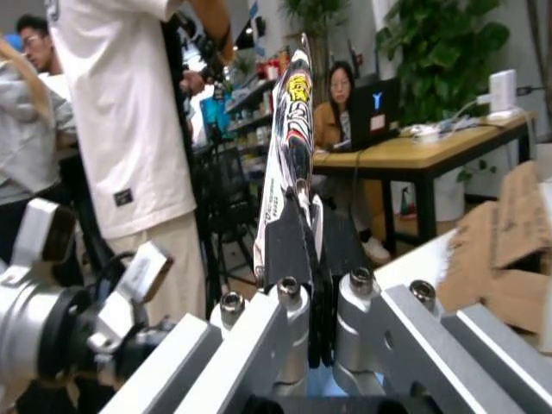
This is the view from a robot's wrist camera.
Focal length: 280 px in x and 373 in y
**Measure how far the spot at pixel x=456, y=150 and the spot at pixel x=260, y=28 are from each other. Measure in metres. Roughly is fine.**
3.45 m

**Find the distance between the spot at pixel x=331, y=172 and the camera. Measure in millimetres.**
1545 mm

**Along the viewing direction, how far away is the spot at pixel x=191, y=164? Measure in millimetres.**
840 mm

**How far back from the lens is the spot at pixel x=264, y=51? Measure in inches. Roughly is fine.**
157 in

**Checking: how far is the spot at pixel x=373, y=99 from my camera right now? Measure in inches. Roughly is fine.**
60 in

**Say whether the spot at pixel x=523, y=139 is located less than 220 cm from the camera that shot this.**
yes

